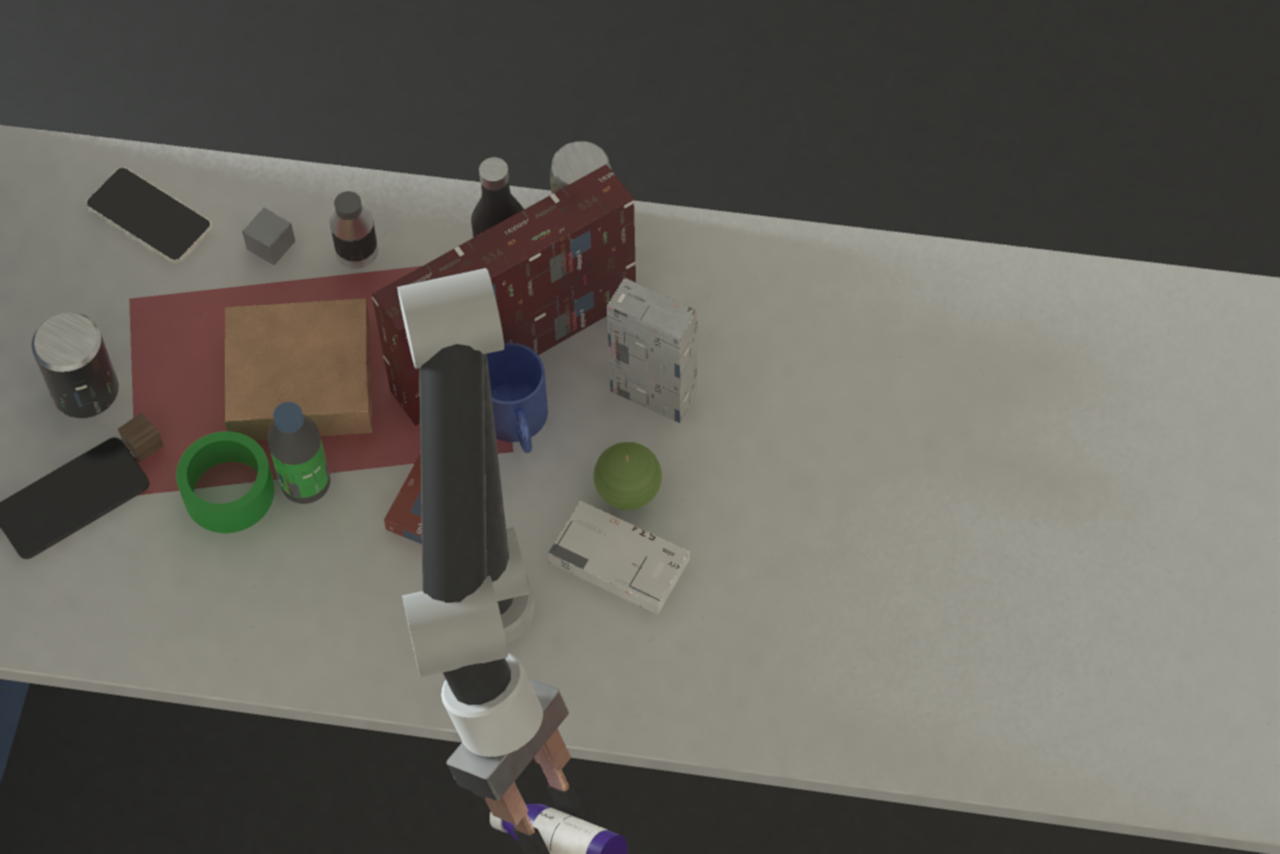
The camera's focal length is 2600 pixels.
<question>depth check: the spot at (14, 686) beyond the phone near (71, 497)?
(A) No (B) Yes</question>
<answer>B</answer>
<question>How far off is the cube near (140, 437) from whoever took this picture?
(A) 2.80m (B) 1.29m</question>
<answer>A</answer>
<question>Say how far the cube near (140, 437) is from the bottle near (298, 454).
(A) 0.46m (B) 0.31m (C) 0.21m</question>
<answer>C</answer>
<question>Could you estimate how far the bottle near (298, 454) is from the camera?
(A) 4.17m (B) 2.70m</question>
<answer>B</answer>
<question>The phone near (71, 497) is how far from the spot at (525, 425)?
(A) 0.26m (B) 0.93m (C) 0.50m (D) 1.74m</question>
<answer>C</answer>
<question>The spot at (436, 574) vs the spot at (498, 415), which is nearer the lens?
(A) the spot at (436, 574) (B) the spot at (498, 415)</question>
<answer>A</answer>
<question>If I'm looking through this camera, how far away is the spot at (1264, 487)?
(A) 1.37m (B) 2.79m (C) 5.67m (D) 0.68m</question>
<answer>B</answer>
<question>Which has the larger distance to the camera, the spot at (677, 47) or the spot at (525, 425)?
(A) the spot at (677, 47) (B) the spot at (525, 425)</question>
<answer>A</answer>
